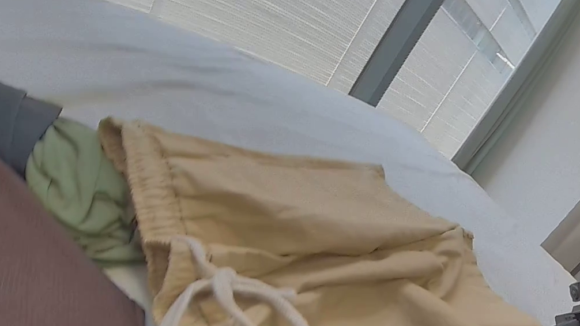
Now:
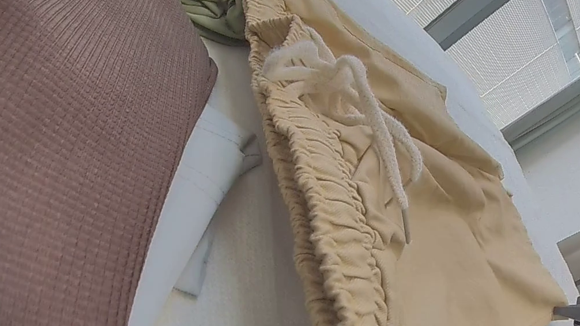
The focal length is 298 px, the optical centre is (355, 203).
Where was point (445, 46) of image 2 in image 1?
[375, 101]
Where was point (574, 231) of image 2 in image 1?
[555, 225]
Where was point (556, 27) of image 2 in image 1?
[472, 36]
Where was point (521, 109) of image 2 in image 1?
[466, 128]
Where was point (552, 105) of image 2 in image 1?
[494, 110]
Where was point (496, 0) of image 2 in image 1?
[409, 36]
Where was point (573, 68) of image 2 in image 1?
[501, 68]
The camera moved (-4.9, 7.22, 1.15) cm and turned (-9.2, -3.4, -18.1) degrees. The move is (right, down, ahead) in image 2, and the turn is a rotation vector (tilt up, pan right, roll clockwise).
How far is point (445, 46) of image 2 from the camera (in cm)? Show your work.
Match in image 1: (375, 101)
Lens distortion: too large to triangulate
Estimated depth ≈ 135.1 cm
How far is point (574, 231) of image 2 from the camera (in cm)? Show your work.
Match in image 1: (555, 225)
Lens distortion: too large to triangulate
Estimated depth ≈ 167.9 cm
